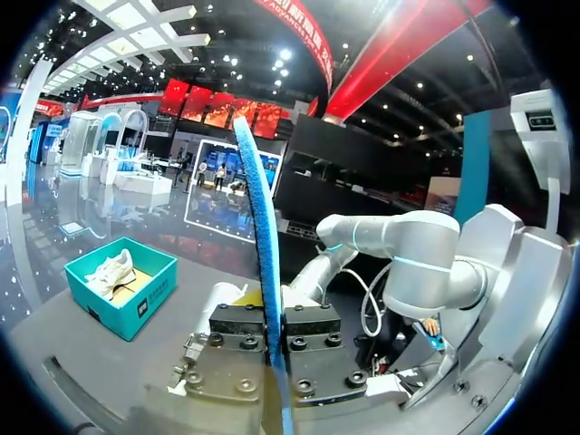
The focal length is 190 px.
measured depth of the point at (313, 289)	20.7 inches
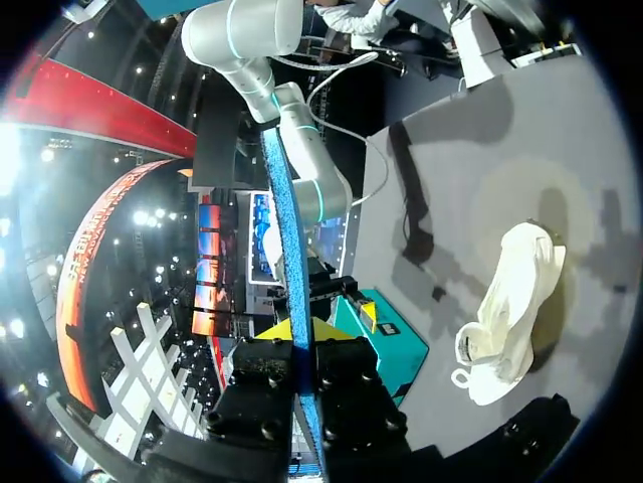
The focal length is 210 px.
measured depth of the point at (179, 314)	217.9 inches
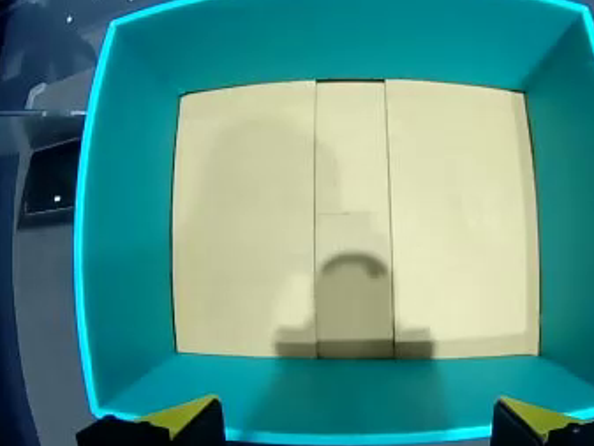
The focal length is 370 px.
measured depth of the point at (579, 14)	7.4 inches
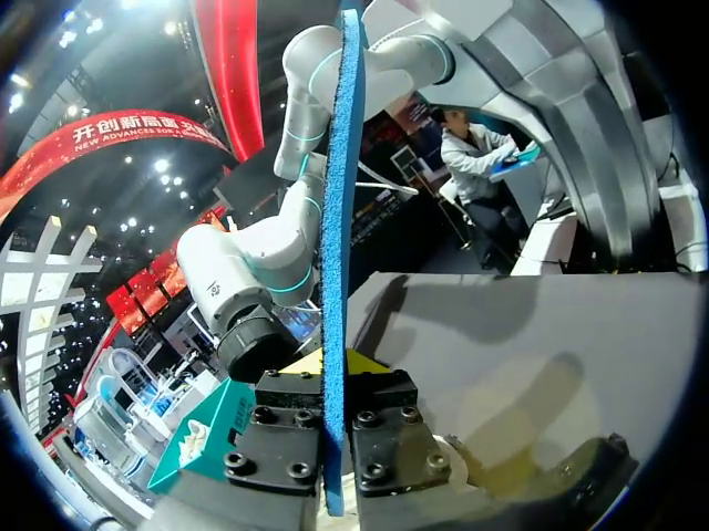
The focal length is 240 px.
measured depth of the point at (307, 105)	14.4 inches
